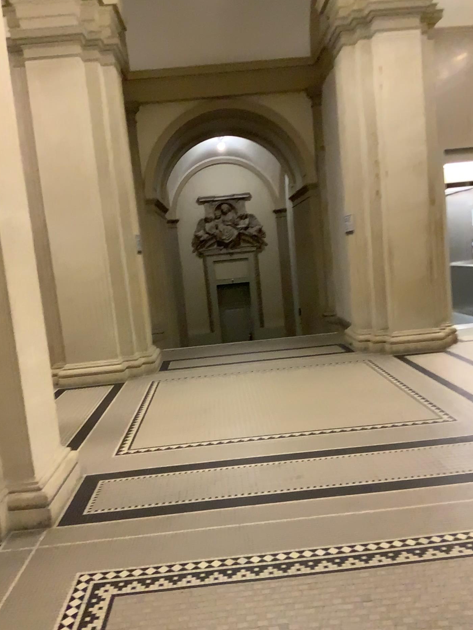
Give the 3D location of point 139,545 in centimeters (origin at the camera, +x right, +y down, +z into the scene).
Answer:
(-50, 119, 278)

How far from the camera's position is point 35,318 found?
3.21 metres

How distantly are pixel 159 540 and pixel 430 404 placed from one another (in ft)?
8.84

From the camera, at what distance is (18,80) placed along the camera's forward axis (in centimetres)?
332

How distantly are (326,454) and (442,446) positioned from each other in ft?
2.60

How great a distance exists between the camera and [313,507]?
300cm

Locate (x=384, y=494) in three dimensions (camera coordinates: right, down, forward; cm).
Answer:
(84, 103, 306)

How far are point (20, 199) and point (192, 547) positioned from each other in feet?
7.38

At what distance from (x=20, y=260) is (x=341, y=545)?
7.86ft

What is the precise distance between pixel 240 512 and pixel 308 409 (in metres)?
1.90

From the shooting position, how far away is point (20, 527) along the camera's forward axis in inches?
119

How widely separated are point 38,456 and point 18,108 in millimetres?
2133

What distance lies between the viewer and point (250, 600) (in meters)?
2.25

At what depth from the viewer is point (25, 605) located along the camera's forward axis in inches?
92.3

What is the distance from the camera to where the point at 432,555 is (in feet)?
8.04

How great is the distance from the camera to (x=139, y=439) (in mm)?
4403

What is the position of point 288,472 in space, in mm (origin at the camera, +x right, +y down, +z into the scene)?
(341, 1030, 3515)

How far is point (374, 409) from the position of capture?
4571 mm
